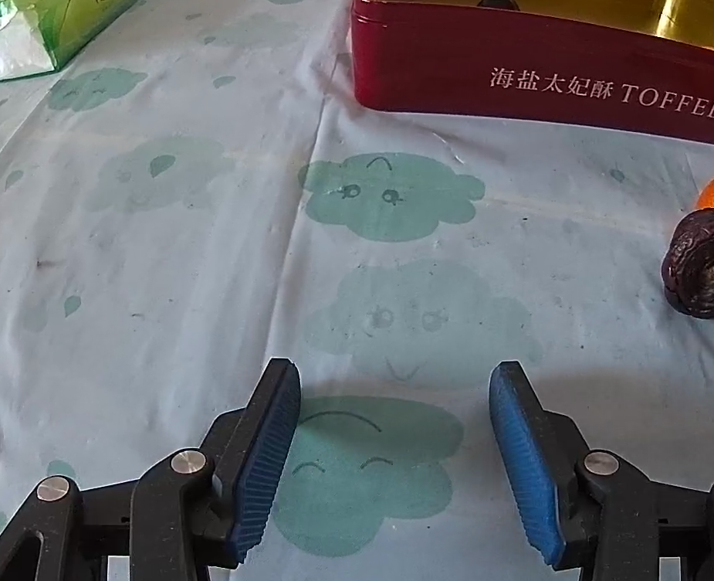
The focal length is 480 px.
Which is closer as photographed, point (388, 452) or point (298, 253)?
point (388, 452)

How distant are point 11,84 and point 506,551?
381 millimetres

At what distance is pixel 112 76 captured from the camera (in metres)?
0.234

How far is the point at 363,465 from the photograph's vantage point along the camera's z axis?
0.390ft

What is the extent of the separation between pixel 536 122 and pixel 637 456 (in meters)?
0.146

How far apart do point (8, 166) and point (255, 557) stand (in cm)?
22.3

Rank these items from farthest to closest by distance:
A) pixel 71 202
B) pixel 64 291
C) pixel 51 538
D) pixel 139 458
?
pixel 71 202 > pixel 64 291 > pixel 139 458 > pixel 51 538

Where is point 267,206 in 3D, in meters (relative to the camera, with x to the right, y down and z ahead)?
(-0.033, -0.030, 0.169)

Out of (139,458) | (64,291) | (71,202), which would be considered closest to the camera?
(139,458)

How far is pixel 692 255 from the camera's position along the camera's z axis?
11.7 cm

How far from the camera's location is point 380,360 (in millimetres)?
135

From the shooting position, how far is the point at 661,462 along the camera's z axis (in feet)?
0.360

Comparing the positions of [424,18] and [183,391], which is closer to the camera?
[183,391]

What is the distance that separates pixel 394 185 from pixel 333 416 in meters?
0.088

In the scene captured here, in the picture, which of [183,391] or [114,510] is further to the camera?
[183,391]

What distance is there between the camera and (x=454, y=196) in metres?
0.168

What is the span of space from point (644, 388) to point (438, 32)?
149 millimetres

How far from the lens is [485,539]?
0.346ft

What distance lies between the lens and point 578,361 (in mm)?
130

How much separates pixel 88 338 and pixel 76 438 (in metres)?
0.035

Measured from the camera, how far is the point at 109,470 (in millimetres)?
117

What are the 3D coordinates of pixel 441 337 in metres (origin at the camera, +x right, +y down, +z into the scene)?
(0.025, 0.014, 0.138)

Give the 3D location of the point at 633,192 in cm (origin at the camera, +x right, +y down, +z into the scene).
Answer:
(11.2, -3.8, 16.6)
